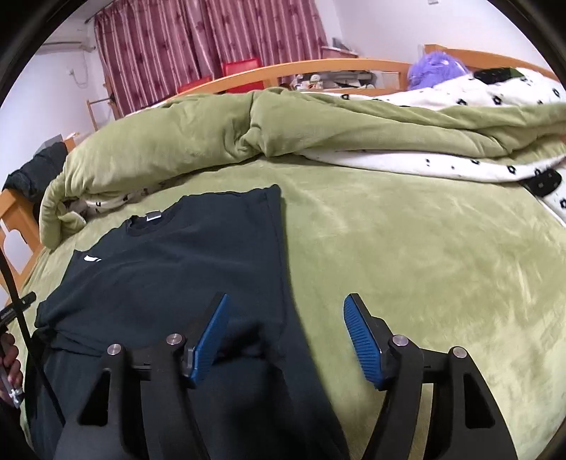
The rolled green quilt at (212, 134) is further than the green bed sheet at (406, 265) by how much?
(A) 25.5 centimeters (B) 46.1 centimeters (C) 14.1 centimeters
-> A
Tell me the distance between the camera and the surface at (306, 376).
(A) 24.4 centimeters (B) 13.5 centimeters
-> B
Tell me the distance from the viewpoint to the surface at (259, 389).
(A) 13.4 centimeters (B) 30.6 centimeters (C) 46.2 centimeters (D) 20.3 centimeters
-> A
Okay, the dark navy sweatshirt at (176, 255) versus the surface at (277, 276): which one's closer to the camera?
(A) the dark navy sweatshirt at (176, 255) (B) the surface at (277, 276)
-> B
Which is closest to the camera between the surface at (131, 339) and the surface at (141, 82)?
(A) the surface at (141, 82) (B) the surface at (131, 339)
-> B
